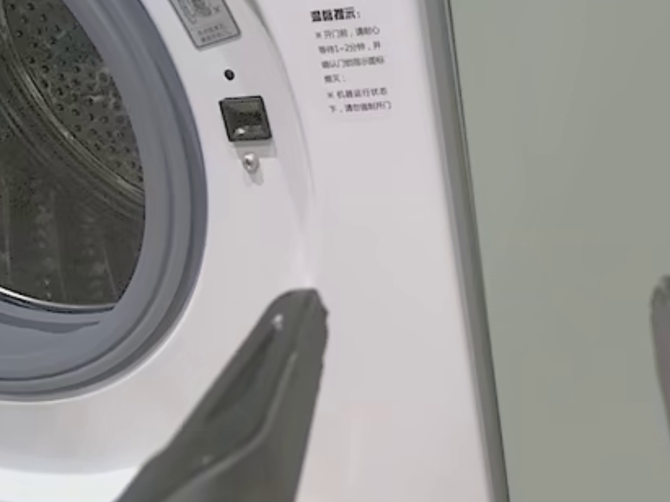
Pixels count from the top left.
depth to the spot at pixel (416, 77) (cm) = 33
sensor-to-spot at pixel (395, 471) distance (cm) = 45
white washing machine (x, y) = (367, 303)
